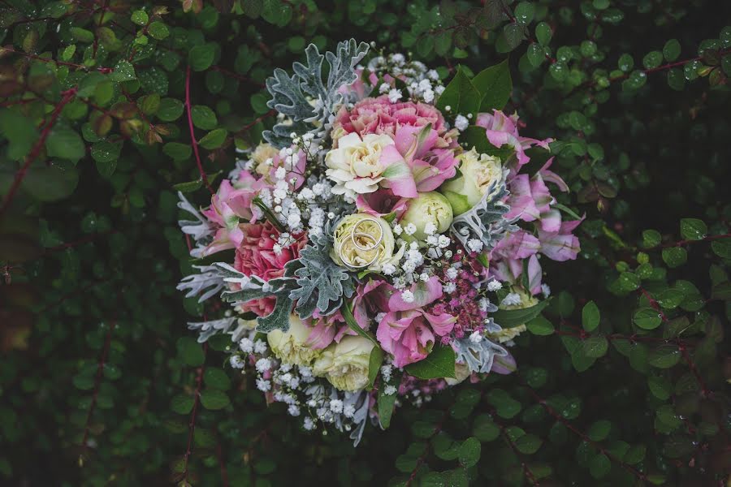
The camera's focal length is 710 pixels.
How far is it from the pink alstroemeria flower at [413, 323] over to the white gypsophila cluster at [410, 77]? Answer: 191 millimetres
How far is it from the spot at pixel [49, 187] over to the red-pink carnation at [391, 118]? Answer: 204 millimetres
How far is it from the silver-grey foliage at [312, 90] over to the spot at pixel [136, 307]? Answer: 258 millimetres
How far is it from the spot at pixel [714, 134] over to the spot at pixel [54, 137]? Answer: 475 millimetres
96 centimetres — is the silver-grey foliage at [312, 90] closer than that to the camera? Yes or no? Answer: yes
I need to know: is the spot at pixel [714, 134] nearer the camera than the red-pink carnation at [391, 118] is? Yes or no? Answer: no
